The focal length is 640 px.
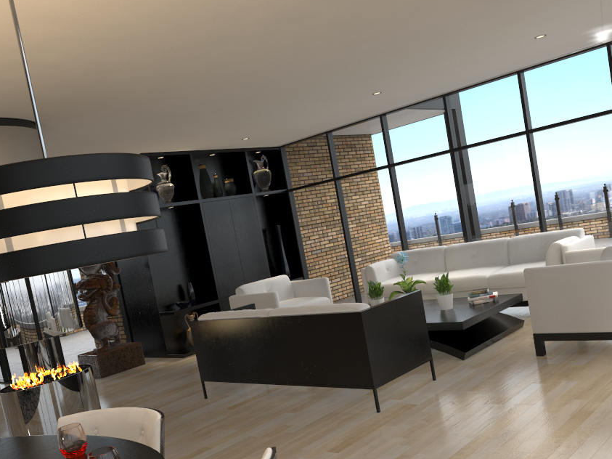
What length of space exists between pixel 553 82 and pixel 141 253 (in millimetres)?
6890

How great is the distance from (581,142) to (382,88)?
91.4 inches

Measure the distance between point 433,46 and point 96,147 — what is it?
395cm

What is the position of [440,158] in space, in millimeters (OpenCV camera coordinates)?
(1750, -913, 8501)

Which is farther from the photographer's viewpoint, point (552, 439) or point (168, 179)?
point (168, 179)

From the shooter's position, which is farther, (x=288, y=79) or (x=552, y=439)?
(x=288, y=79)

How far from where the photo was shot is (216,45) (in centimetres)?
450

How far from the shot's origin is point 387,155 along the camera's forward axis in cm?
898

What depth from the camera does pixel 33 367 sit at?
524cm

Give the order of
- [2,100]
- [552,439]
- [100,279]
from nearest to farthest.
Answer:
[552,439]
[2,100]
[100,279]

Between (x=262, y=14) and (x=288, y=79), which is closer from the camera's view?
(x=262, y=14)

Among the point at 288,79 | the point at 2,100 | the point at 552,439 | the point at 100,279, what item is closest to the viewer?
the point at 552,439

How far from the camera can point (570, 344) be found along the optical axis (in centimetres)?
550

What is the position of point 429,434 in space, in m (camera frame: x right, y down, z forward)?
(0.77, 1.28, 3.92)

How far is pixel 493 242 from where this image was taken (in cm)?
777

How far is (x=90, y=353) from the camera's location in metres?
8.26

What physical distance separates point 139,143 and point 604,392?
5.67 meters

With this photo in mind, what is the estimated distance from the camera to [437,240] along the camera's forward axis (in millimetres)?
8664

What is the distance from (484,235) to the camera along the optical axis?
821cm

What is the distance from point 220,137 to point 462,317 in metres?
4.12

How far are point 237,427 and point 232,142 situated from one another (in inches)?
197

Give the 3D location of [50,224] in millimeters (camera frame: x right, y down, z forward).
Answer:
(-589, -12, 1477)

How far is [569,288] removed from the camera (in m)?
5.08
